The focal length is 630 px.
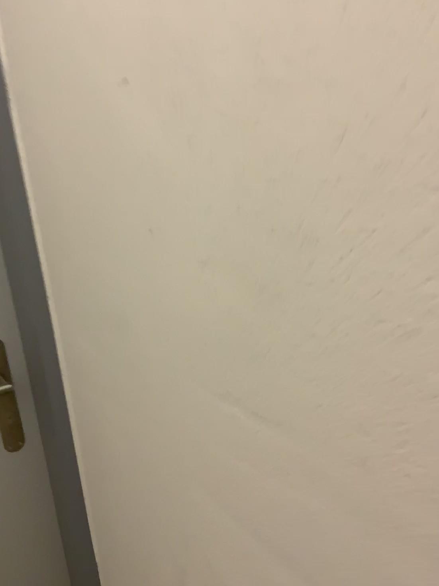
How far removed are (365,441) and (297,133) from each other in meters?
0.24

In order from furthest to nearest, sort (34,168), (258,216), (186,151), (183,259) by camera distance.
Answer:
(34,168) → (183,259) → (186,151) → (258,216)

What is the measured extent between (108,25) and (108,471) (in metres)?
0.69

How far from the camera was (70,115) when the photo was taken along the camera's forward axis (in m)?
0.80

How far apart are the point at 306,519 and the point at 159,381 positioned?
0.27 meters

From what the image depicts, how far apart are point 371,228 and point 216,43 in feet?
0.70

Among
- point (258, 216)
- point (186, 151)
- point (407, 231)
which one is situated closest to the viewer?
point (407, 231)

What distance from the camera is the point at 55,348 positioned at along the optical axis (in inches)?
42.9

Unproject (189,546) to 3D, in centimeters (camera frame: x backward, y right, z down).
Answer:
(-84, -4, 33)

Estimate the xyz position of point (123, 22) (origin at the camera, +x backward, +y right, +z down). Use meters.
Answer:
(-0.63, -0.10, -0.27)

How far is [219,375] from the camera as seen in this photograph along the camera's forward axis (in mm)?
651

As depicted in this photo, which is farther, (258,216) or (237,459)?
(237,459)

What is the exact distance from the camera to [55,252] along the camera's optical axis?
3.24 ft

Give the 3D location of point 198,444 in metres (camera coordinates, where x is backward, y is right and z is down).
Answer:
(-0.74, -0.02, 0.17)

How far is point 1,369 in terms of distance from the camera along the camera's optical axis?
118 cm

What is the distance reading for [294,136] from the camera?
1.51 ft

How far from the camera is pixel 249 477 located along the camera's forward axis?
2.14ft

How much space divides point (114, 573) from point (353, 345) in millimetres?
904

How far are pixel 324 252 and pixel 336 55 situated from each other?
14 cm

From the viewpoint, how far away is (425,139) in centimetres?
37

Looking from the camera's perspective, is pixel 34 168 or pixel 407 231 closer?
pixel 407 231

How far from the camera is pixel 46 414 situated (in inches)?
45.7
